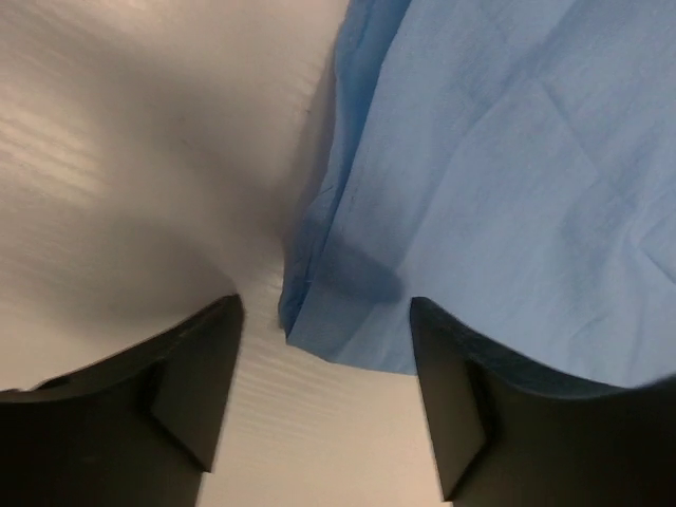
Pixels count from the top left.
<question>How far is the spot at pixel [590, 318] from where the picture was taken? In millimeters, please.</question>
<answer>The range from the camera to the spot at pixel [590, 318] is 214 millimeters.</answer>
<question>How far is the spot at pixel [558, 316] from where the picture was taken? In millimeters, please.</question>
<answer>The range from the camera to the spot at pixel [558, 316] is 205 millimeters.</answer>
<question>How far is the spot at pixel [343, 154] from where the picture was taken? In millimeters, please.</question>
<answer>The range from the camera to the spot at pixel [343, 154] is 136 millimeters.</answer>
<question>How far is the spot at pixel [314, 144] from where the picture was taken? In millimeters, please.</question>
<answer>The range from the camera to the spot at pixel [314, 144] is 133 millimeters.</answer>
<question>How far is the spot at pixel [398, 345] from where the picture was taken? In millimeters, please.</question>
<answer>The range from the camera to the spot at pixel [398, 345] is 183 millimeters.</answer>
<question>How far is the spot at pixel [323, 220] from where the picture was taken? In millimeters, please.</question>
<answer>The range from the camera to the spot at pixel [323, 220] is 146 millimeters.</answer>
